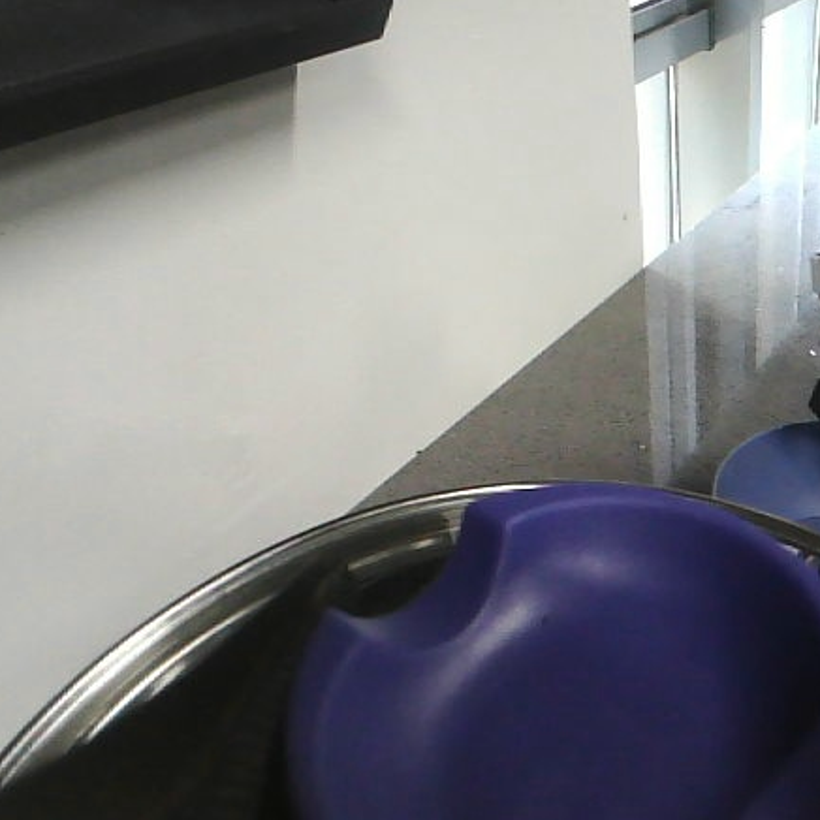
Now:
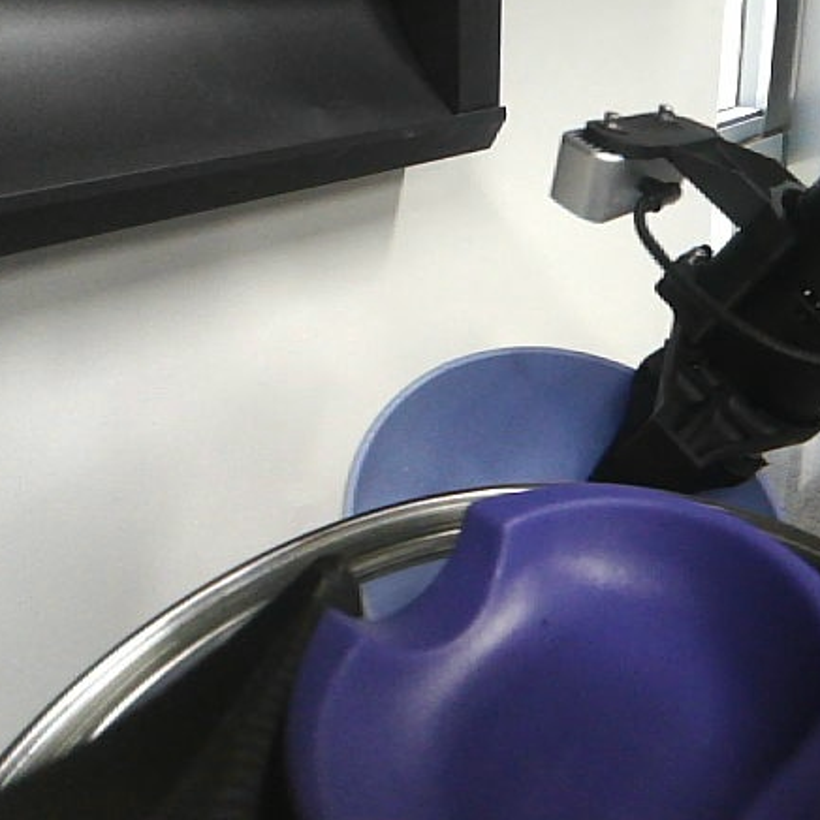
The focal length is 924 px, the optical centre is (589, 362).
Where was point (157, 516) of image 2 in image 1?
[83, 458]
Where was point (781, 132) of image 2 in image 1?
[706, 8]
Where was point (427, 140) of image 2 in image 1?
[310, 32]
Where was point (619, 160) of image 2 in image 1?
moved
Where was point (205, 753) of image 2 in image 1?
on the gripper
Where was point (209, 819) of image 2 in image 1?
on the gripper
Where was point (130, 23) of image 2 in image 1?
out of view
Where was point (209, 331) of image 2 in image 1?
[106, 262]
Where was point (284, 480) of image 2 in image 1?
[216, 409]
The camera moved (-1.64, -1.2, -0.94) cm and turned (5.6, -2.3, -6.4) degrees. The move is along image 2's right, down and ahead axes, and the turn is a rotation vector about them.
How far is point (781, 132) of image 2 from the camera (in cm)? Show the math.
Match in image 1: (706, 8)
Lens distortion: small
Corrected for the turn = (706, 8) rotated by (-5.6, 2.3, 6.4) degrees = (773, 123)
Shift in y = 123 - 132 = -9 px, too small to triangulate
Depth ≈ 167.2 cm
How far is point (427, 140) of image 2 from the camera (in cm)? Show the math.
Match in image 1: (310, 32)
Lens distortion: small
Corrected for the turn = (310, 32) rotated by (-5.6, 2.3, 6.4) degrees = (390, 108)
Shift in x = 390 - 427 = -37 px
Pixels from centre = 390 - 589 = -199 px
Depth = (focal length × move right - pixels from centre × move ahead) / shift = (924 × (-1.64) - (-199) × (-0.94)) / (-37) = (-1515.36 - 187.06) / (-37) = -1702.42 / (-37) = 46.0 cm
